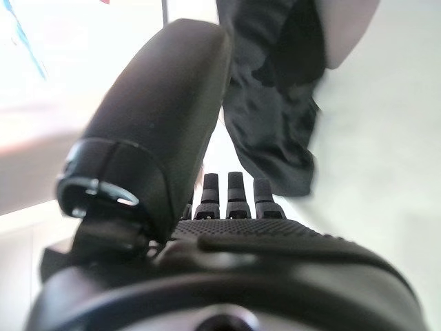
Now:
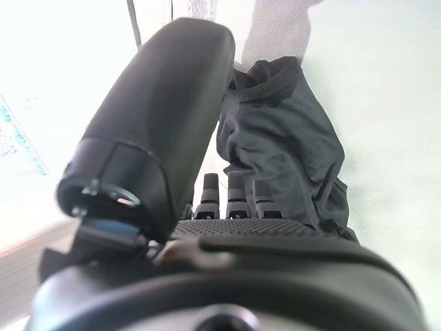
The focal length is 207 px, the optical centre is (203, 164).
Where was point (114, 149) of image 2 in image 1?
on the gripper
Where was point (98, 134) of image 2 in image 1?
on the gripper
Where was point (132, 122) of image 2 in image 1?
on the gripper
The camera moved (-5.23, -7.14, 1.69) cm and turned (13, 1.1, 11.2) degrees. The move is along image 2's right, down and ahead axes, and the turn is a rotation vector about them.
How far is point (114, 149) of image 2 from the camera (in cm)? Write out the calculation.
Same point in image 1: it moves with the camera, so can't triangulate
Estimated depth ≈ 5.1 cm
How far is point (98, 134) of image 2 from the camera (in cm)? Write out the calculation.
Same point in image 1: it moves with the camera, so can't triangulate
Estimated depth ≈ 5.4 cm
